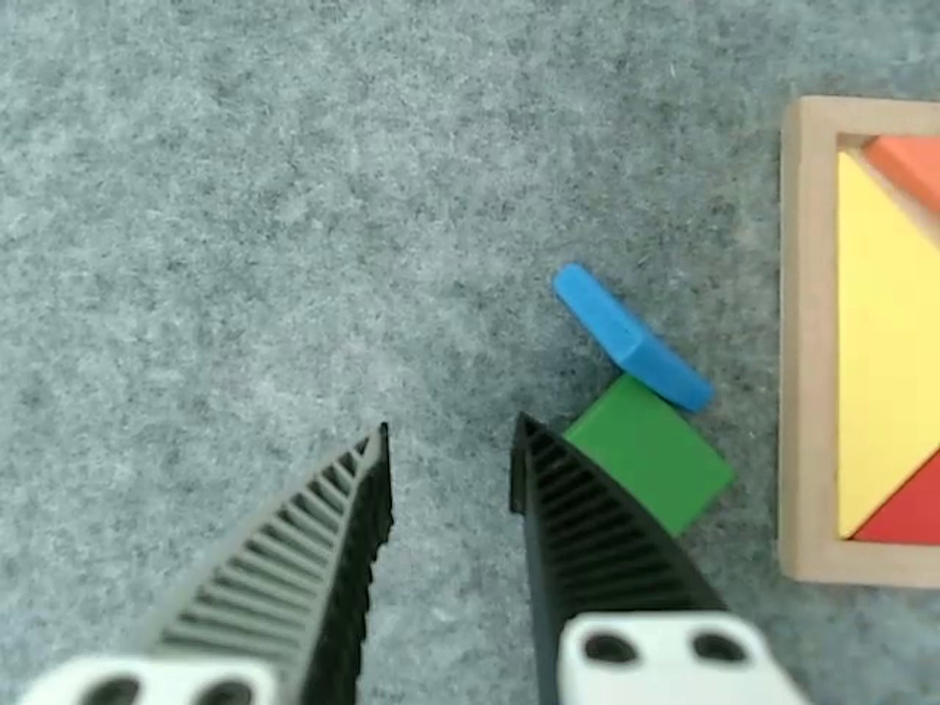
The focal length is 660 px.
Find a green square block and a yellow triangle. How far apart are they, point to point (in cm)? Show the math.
Green square block: pixel (632, 432), depth ≈ 15.7 cm
Yellow triangle: pixel (889, 263), depth ≈ 16.5 cm
Difference across the image ≈ 7.7 cm
Depth difference = 16.5 − 15.7 = 0.8 cm
Straight-line distance = √(difference across the image² + depth difference²) = √(7.7² + 0.8²) = 7.7 cm
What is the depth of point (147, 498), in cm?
16.5
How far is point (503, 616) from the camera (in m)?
0.164
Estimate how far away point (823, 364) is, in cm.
16.2
